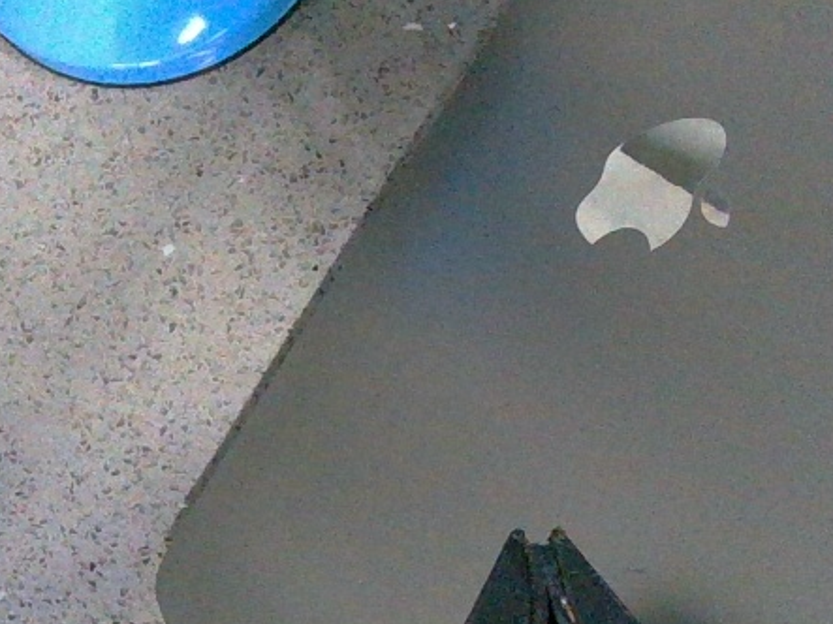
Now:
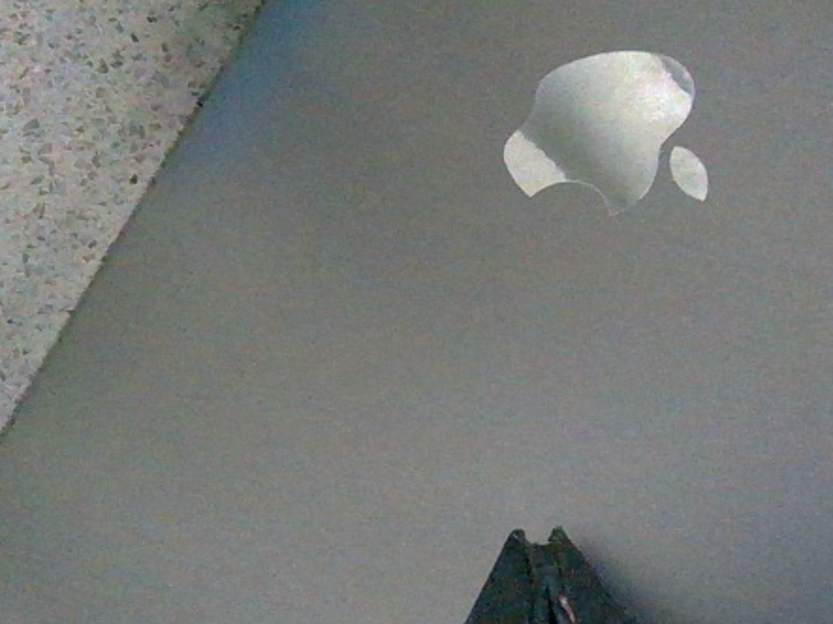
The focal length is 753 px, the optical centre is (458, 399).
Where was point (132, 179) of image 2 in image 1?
[314, 267]
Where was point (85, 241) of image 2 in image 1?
[276, 316]
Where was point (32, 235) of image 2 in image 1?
[235, 311]
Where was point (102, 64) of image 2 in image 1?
[292, 176]
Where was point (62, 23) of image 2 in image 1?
[263, 143]
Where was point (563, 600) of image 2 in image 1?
on the gripper
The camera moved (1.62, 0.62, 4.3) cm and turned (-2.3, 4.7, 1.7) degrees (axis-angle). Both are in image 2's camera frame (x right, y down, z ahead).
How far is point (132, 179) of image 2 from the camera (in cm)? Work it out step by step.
Match in image 1: (314, 267)
Lens distortion: small
Without the rotation = (314, 267) rotated by (2.3, -4.7, -1.7) degrees = (243, 238)
Shift in x = 243 − 132 = 111 px
Pixels from centre = 243 − 458 = -215 px
Depth = (focal length × move right − pixels from centre × move ahead) / shift = (753 × 1.62 − (-215) × 4.3) / 111 = (1219.86 − (-924.5)) / 111 = 2144.36 / 111 = 19.3 cm
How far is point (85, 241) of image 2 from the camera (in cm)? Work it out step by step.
Match in image 1: (276, 316)
Lens distortion: small
Without the rotation = (276, 316) rotated by (2.3, -4.7, -1.7) degrees = (205, 289)
Shift in x = 205 − 85 = 120 px
Pixels from centre = 205 − 458 = -253 px
Depth = (focal length × move right − pixels from centre × move ahead) / shift = (753 × 1.62 − (-253) × 4.3) / 120 = (1219.86 − (-1087.9)) / 120 = 2307.76 / 120 = 19.2 cm
